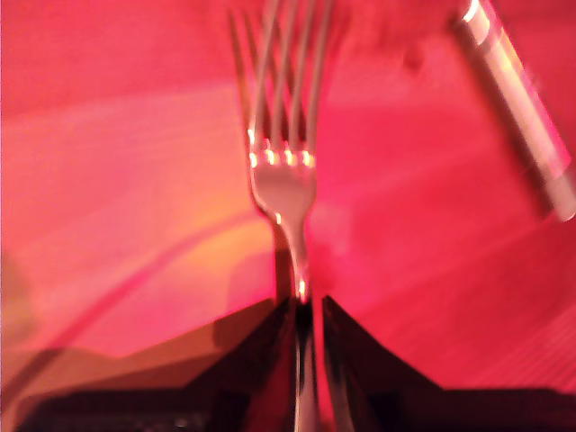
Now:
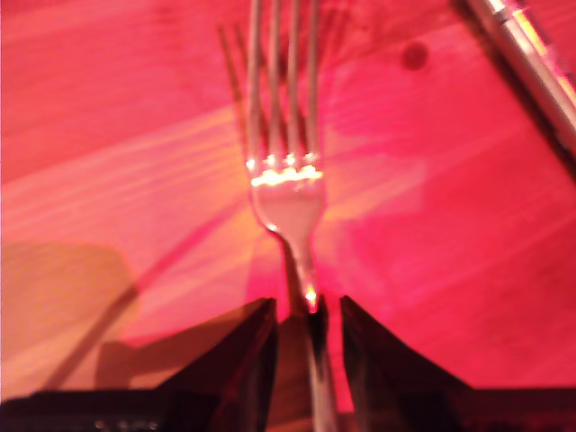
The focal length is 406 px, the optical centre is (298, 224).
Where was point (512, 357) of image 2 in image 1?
[473, 351]
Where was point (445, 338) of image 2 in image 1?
[418, 328]
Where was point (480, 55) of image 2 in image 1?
[463, 79]
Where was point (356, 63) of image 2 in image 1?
[359, 64]
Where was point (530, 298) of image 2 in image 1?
[491, 298]
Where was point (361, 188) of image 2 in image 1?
[355, 178]
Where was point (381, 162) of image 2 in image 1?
[374, 157]
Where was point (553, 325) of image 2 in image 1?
[508, 325]
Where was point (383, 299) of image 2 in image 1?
[367, 284]
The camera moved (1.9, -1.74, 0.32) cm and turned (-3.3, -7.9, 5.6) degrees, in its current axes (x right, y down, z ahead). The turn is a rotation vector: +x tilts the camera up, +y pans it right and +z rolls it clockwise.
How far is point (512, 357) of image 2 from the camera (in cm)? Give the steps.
In image 1: (473, 351)
Lens distortion: small
With the camera's turn undone = (473, 351) rotated by (3.3, 7.9, -5.6) degrees = (552, 313)
Parallax in y = 313 - 357 = -44 px
Pixels from centre = 313 - 224 = 89 px
Depth = (focal length * move down - pixels from centre * move ahead) / parallax = (406 * (-1.74) - 89 * 0.32) / (-44) = (-706.44 - 28.48) / (-44) = -734.92 / (-44) = 16.7 cm
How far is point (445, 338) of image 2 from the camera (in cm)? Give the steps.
In image 1: (418, 328)
Lens distortion: small
With the camera's turn undone = (418, 328) rotated by (3.3, 7.9, -5.6) degrees = (489, 293)
Parallax in y = 293 - 338 = -45 px
Pixels from centre = 293 - 224 = 69 px
Depth = (focal length * move down - pixels from centre * move ahead) / parallax = (406 * (-1.74) - 69 * 0.32) / (-45) = (-706.44 - 22.08) / (-45) = -728.52 / (-45) = 16.2 cm
